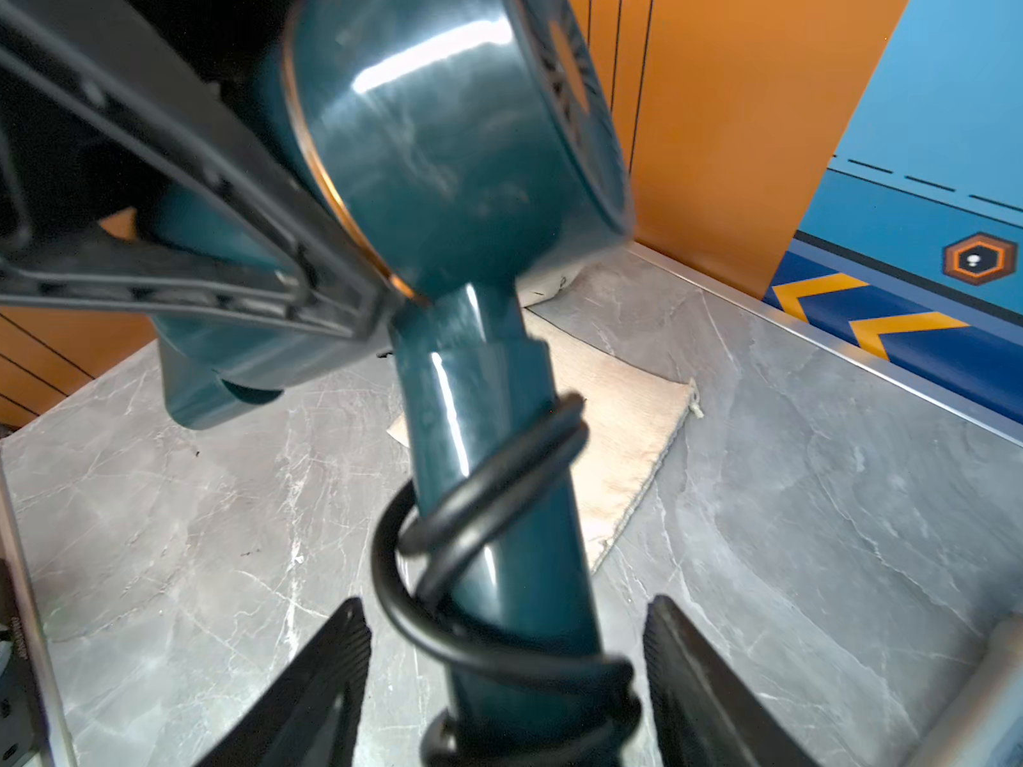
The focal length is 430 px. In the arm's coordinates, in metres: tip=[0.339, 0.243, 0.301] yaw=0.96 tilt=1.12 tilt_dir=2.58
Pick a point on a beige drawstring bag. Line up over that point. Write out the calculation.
Beige drawstring bag: pixel (609, 411)
Spot straight below the gripper: (508, 619)
Error right in the image ≈ 0.076 m
Error up in the image ≈ 0.221 m
Image right, in the arm's axes = (cos(yaw), sin(yaw)) = (cos(0.96), sin(0.96)) = (0.574, 0.819)
Image up, in the arm's axes = (-sin(yaw), cos(yaw)) = (-0.819, 0.574)
Move = error right × image right + error up × image up = 0.076 × (0.574, 0.819) + 0.221 × (-0.819, 0.574) = (-0.137, 0.189) m
New position = tip + move = (0.339, 0.243) + (-0.137, 0.189) = (0.202, 0.432) m
Distance to move = √((-0.137)² + 0.189²) = 0.233 m
Lined up before moving (within 0.02 m)? 0.233 ≥ 0.02, so no
